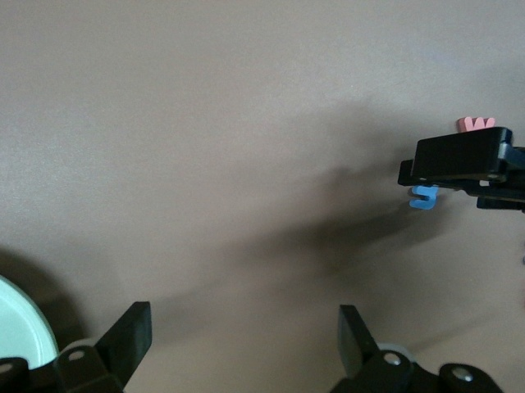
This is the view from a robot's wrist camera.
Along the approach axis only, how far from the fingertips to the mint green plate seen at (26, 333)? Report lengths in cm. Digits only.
8.6
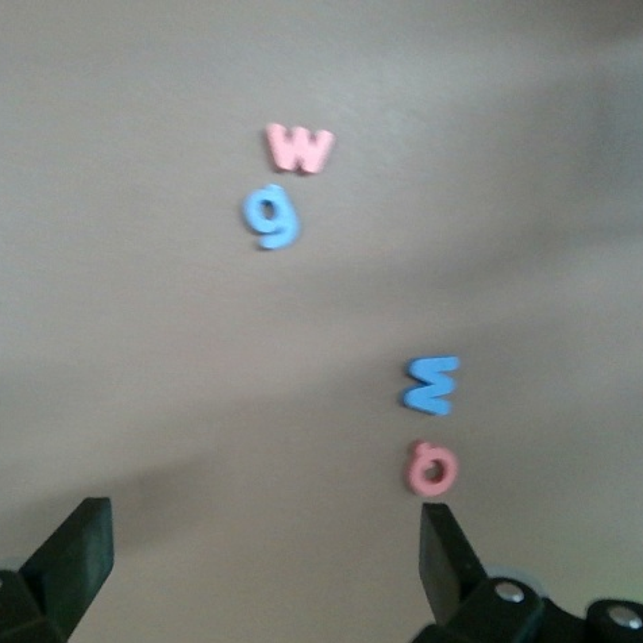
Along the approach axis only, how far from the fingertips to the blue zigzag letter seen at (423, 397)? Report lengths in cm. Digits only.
17.1
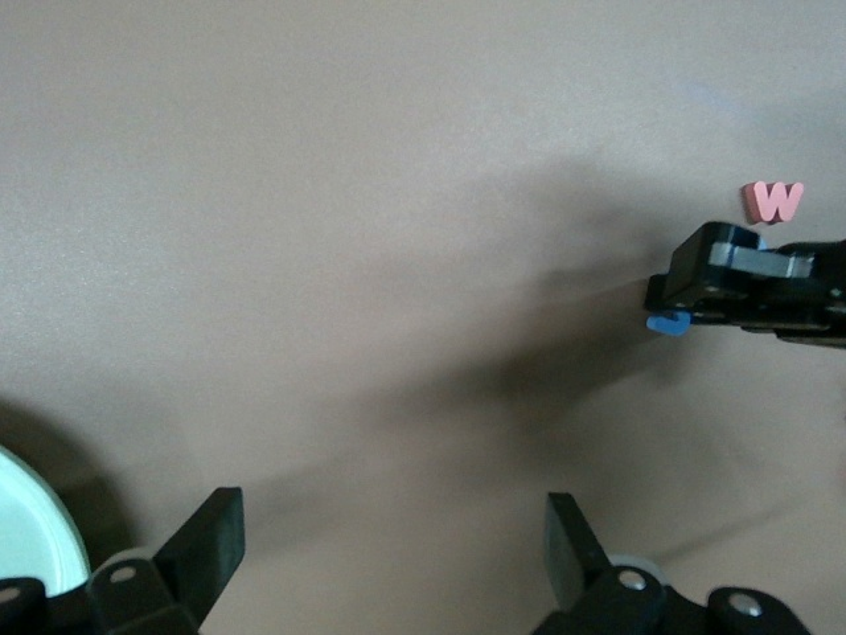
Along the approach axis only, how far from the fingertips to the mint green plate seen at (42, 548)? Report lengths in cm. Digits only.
8.3
